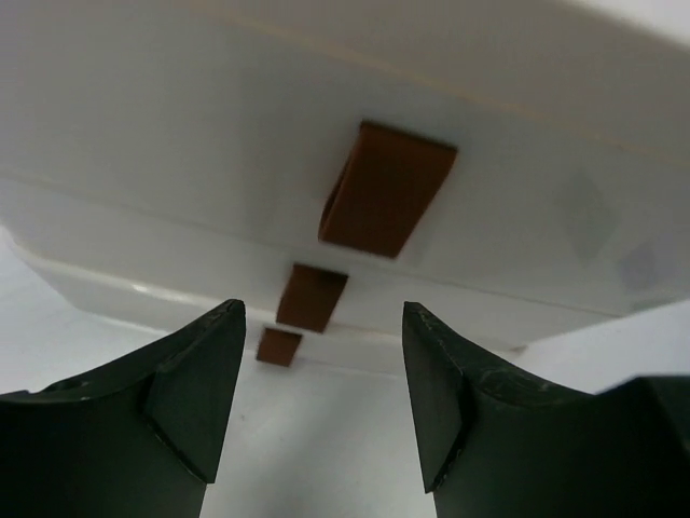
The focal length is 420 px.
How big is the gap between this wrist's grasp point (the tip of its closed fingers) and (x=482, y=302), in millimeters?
63

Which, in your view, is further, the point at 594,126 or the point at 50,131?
the point at 50,131

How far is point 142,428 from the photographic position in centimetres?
7.5

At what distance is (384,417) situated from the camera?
0.28 meters

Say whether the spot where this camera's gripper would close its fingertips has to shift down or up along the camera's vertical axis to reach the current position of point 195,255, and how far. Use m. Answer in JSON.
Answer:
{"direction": "up", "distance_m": 0.020}

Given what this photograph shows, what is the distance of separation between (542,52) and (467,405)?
60 mm

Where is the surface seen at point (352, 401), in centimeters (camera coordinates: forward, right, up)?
(27.3, 1.0, -8.9)

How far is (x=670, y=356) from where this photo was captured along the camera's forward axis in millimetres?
353

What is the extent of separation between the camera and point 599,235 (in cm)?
11.3

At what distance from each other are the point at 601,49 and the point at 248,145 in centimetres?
6.9

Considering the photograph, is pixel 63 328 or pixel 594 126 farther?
pixel 63 328

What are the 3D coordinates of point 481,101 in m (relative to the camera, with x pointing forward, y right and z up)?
(0.077, 0.026, 0.029)

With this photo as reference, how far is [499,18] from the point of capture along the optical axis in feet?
0.21

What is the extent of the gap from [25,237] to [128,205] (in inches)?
2.61

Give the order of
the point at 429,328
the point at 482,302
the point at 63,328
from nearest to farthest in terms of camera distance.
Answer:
the point at 429,328, the point at 482,302, the point at 63,328

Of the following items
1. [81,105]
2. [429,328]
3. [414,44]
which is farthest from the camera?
[429,328]

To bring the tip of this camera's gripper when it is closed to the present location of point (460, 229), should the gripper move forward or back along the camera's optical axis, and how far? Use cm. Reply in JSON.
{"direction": "back", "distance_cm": 3.2}

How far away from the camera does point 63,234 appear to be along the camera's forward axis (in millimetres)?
154

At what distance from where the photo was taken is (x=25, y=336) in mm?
239

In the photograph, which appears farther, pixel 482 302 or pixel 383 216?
pixel 482 302

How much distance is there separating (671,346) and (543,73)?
0.39m

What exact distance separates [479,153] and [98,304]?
0.708 feet

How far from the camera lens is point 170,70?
0.264 ft

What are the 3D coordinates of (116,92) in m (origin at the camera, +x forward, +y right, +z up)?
(0.087, -0.046, 0.036)

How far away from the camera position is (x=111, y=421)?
0.211ft

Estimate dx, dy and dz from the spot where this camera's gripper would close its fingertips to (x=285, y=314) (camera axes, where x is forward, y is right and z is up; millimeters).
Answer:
(20, -15, -4)
